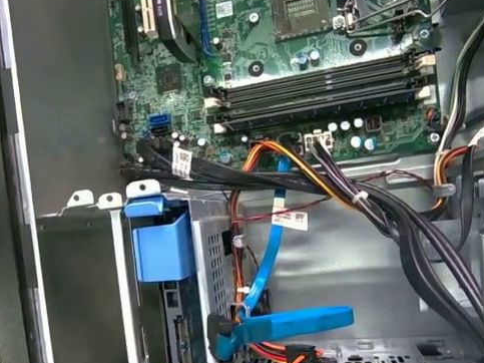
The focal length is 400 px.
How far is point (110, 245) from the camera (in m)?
0.316
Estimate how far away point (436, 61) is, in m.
0.284
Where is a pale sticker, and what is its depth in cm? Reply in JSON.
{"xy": [181, 157], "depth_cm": 25.5}
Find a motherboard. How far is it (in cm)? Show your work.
Location: (223, 67)
Edges: (115, 75), (435, 75)
Span in pixels = 435 - 115 = 320 px
Physical span ≈ 24.4 cm
Distance from the camera = focal length * physical span / span in pixels = 400 * 24.4 / 320 = 30.5 cm
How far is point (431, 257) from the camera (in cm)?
21.1
